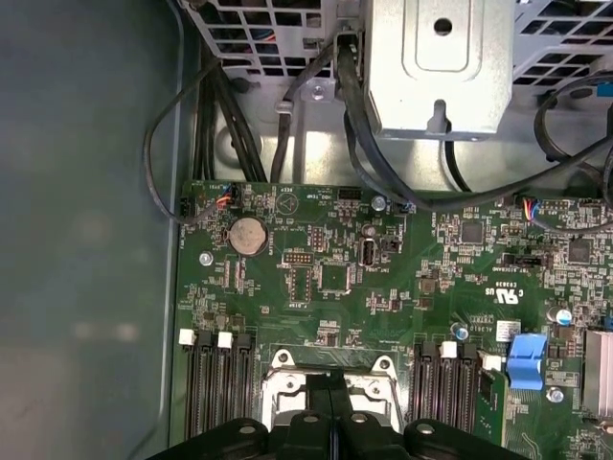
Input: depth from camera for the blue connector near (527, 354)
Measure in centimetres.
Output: 20 cm
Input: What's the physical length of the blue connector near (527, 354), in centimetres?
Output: 3 cm
